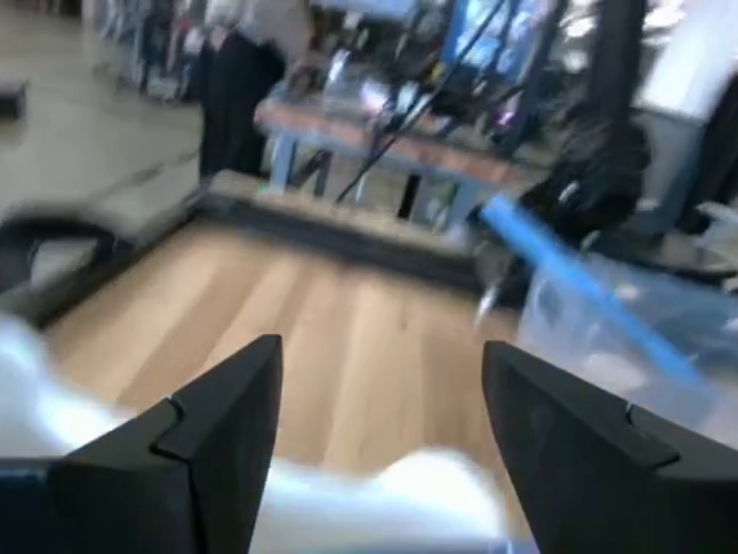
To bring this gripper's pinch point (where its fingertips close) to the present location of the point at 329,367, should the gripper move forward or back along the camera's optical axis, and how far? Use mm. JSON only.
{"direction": "forward", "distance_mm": 234}

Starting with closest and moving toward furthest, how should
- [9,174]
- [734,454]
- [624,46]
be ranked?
[734,454], [624,46], [9,174]

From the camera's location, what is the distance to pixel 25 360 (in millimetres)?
179

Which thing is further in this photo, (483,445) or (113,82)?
(113,82)

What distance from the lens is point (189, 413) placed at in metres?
0.069

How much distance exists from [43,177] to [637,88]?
317.4cm

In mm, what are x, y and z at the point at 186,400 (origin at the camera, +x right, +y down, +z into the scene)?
(-27, 19, 73)

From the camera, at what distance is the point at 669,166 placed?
587mm

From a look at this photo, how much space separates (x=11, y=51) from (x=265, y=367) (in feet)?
17.231

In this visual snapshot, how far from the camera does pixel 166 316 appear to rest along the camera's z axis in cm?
34.8

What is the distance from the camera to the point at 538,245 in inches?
15.88

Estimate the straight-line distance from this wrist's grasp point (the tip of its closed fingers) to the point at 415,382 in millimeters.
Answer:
251

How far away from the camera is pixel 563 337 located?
16.49 inches

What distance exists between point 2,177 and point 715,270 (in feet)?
10.662

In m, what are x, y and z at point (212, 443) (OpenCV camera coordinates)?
(-0.020, 0.022, 0.063)

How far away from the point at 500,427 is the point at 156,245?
1.351ft

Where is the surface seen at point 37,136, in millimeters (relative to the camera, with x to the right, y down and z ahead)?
(-2289, -972, 3276)

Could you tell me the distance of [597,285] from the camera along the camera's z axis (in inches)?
16.20

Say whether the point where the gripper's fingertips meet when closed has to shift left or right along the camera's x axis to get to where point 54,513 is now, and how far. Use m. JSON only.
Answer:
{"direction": "left", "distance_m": 0.025}

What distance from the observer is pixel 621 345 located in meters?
0.418

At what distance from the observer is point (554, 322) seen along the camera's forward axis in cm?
41.9

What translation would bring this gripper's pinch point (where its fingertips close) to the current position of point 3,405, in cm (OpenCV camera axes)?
(-13.6, 2.7, 6.2)

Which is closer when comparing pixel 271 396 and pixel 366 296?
pixel 271 396

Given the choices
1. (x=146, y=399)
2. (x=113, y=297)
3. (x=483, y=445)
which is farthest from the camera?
(x=113, y=297)

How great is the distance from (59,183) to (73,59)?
7.895 feet

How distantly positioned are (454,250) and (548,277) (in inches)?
8.58

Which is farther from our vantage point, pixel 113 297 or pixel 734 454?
pixel 113 297
